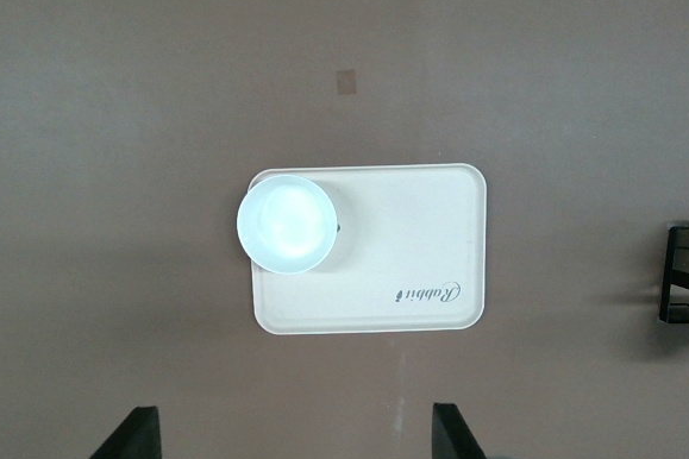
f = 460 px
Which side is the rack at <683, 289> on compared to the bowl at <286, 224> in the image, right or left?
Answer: right
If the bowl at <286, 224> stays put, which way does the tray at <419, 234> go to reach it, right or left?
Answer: left
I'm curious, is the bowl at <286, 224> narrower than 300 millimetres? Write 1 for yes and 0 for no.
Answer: 1
